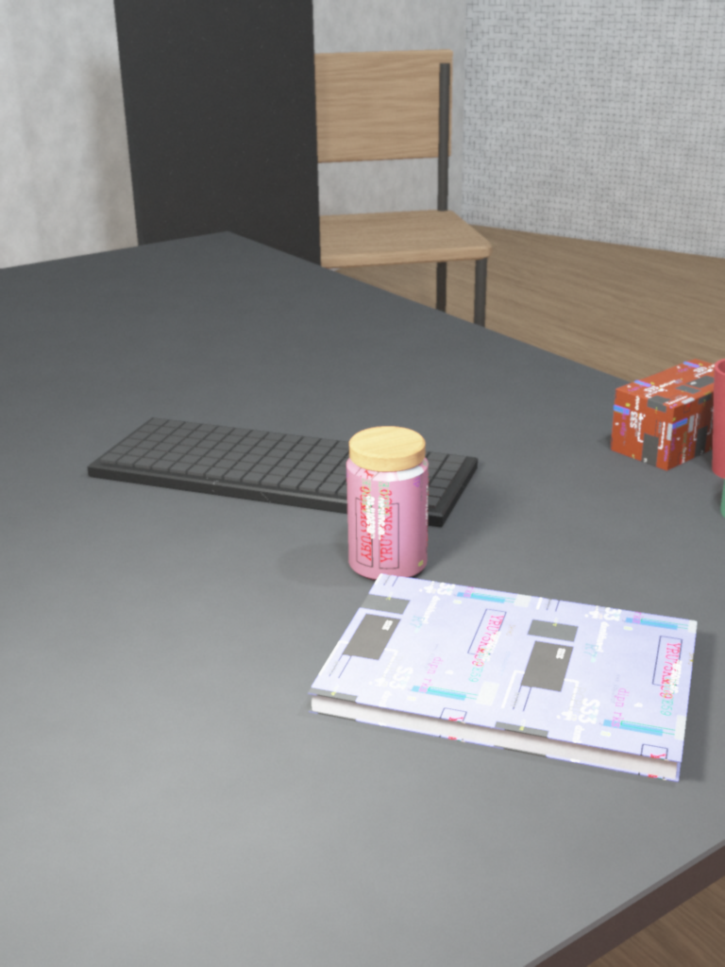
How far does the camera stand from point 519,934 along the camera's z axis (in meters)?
0.595

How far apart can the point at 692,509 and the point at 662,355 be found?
2356 mm

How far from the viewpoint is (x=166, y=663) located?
824 mm

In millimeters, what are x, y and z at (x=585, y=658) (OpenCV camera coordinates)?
(156, 122, 793)

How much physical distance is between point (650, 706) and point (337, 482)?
0.405 m

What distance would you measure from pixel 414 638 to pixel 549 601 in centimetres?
11.5

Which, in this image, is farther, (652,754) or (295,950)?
(652,754)

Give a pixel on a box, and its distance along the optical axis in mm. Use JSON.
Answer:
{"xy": [665, 415], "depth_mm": 1087}

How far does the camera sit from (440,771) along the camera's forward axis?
2.336 feet

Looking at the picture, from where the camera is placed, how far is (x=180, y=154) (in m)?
2.237

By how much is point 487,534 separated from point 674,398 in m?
0.251

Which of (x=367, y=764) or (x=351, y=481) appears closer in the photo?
(x=367, y=764)

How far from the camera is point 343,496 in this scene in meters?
1.035

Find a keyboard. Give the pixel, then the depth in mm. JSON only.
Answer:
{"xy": [261, 466], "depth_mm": 1088}

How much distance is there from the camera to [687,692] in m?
0.756

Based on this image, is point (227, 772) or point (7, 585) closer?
point (227, 772)

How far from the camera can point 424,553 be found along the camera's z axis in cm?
92.6

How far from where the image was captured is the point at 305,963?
1.903 ft

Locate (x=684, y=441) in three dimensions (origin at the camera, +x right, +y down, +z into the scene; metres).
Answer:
(0.314, -0.041, 1.109)
